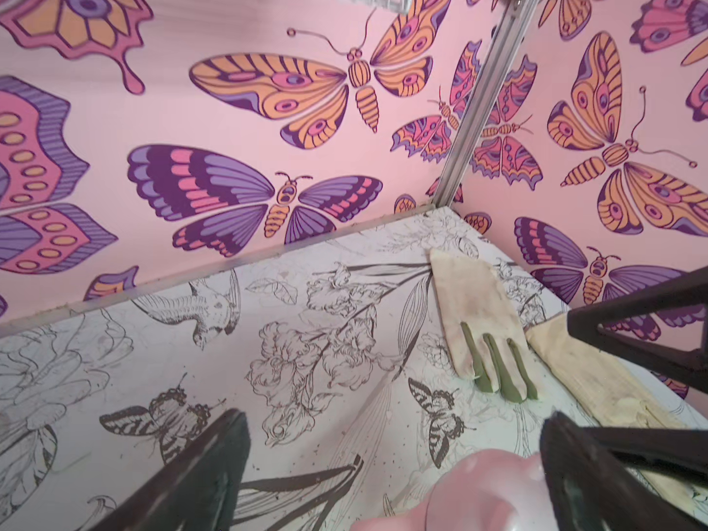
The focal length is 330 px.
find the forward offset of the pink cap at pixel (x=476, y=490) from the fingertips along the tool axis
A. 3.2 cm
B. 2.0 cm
A
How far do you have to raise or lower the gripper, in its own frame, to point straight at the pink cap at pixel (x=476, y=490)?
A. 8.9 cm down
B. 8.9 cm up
A
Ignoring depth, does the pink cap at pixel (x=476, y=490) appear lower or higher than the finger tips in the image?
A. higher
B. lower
B
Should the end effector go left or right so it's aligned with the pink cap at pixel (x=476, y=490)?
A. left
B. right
B
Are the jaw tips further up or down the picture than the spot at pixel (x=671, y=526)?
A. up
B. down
A
